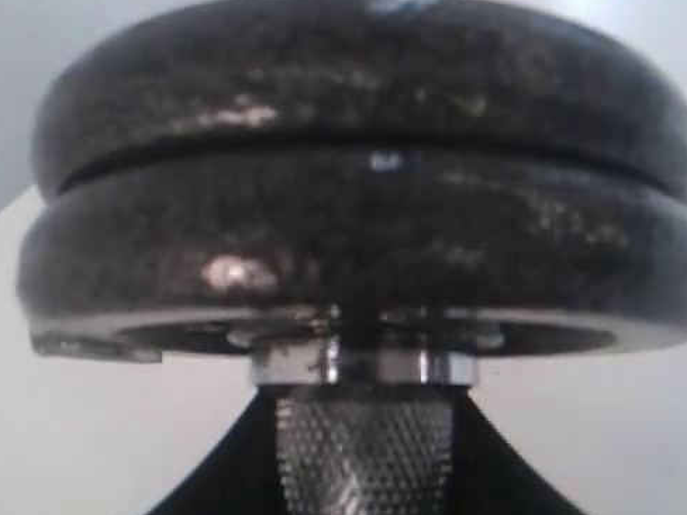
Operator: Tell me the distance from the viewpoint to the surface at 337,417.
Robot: 84 mm
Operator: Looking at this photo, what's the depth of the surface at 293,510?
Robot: 86 mm
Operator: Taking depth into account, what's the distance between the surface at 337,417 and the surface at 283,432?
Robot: 9 mm
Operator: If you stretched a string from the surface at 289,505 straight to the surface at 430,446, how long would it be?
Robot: 19 mm
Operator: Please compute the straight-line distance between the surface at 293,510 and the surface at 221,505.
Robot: 13 mm
